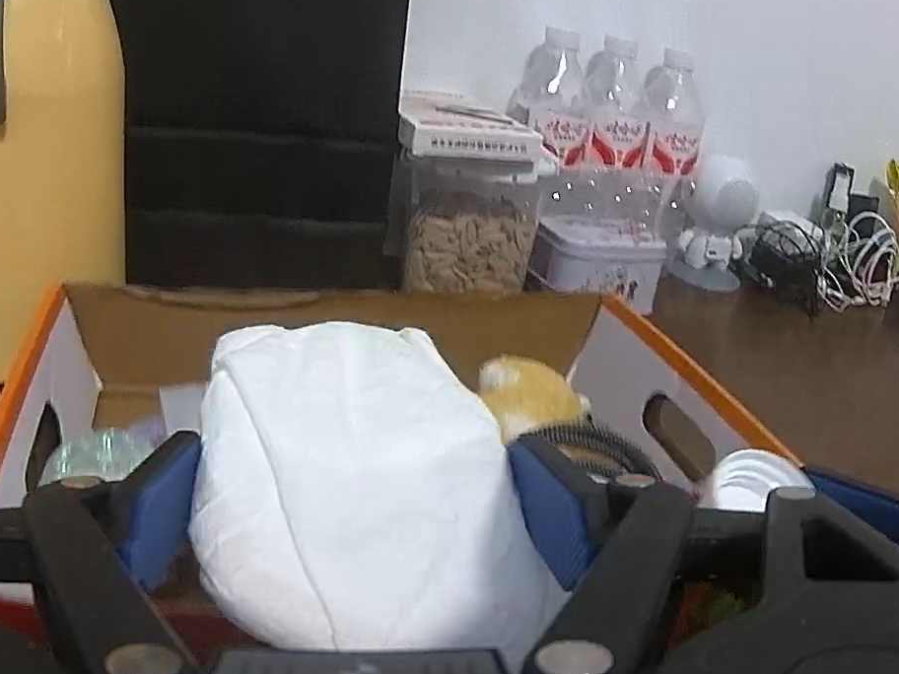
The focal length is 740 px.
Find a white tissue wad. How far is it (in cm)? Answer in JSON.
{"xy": [357, 513], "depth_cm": 12.3}
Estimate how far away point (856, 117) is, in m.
0.72
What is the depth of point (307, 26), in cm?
50.0
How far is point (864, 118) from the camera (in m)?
0.72
